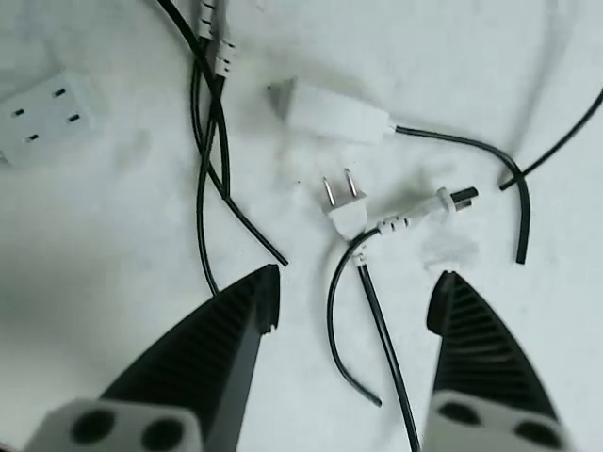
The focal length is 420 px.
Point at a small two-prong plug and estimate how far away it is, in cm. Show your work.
Position in the image: (346, 211)
Edges: (327, 215), (363, 193)
Size in the image = √((363 − 327)² + (215 − 193)²) = 42 px
True size ≈ 2.3 cm
Distance from the camera = focal length × true size / size in the image = 420 × 2.3 / 42 = 23.0 cm
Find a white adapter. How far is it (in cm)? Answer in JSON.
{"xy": [315, 110], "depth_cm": 18.8}
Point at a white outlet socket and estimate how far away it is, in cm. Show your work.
Position in the image: (44, 115)
Edges: (27, 91), (56, 148)
Size in the image = √((56 − 27)² + (148 − 91)²) = 64 px
True size ≈ 2.8 cm
Distance from the camera = focal length × true size / size in the image = 420 × 2.8 / 64 = 18.4 cm
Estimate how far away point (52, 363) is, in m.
0.234
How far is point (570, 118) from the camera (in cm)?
23.0
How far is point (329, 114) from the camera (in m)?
0.190
